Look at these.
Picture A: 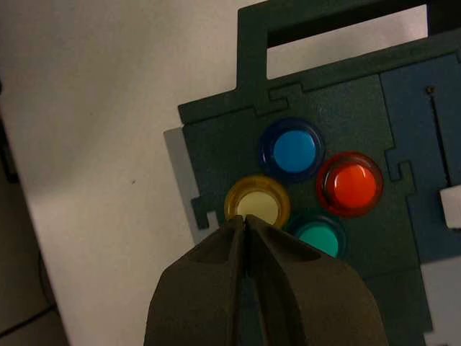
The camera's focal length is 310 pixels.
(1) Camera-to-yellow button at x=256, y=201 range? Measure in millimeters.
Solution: 149 millimeters.
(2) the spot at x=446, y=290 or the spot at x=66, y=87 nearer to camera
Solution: The spot at x=446, y=290.
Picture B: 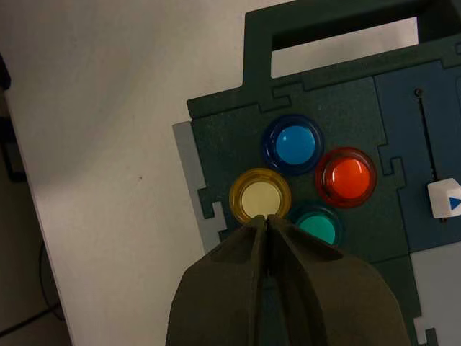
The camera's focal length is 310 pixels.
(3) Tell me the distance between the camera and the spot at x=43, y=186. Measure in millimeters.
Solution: 263 millimeters.
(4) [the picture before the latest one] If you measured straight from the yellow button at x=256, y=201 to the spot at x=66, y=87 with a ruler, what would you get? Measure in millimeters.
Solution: 189 millimeters.
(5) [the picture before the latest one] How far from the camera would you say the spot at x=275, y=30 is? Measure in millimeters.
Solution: 148 millimeters.
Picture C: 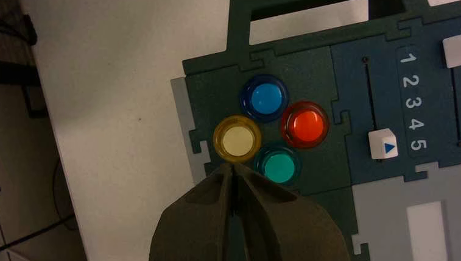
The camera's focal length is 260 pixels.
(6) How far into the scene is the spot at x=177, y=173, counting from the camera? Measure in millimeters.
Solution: 270 millimeters.
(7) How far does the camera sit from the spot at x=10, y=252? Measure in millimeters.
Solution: 355 millimeters.
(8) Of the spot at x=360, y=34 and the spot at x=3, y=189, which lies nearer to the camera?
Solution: The spot at x=360, y=34.
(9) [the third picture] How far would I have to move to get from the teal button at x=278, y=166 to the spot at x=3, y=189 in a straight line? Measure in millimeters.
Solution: 416 millimeters.
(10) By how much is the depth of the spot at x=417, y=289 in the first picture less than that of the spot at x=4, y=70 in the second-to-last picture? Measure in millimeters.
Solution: 98 millimeters.
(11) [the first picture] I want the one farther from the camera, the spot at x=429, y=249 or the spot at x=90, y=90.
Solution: The spot at x=90, y=90.
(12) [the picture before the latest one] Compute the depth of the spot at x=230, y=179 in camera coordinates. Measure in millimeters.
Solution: 165 millimeters.
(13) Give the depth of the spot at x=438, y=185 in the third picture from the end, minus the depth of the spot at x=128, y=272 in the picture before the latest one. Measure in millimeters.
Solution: -112 millimeters.
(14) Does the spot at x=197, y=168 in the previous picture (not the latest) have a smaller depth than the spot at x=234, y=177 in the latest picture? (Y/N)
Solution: N.
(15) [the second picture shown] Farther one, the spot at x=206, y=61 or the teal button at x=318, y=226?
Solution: The spot at x=206, y=61.
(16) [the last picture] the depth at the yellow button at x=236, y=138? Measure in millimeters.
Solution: 174 millimeters.
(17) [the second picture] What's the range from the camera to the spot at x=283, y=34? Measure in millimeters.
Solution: 160 millimeters.
